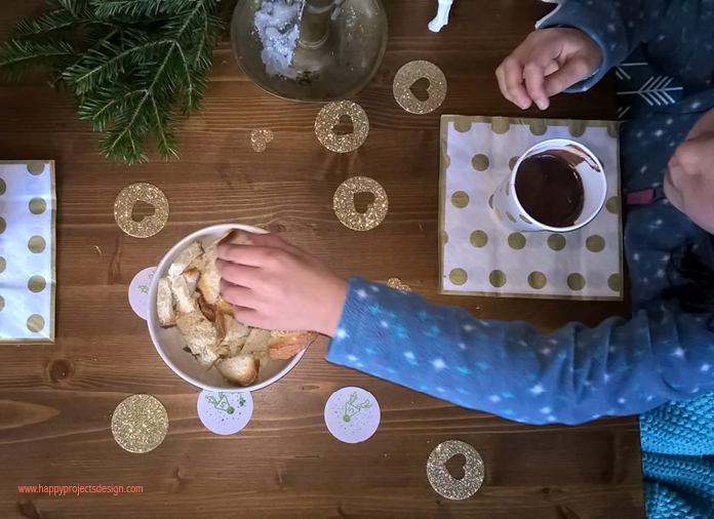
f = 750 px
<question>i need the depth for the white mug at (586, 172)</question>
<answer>Its depth is about 66 centimeters.</answer>
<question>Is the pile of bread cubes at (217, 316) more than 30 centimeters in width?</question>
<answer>no</answer>
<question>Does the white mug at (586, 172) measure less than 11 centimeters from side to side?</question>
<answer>yes</answer>
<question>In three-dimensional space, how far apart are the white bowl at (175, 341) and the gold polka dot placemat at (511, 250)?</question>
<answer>31 centimeters</answer>
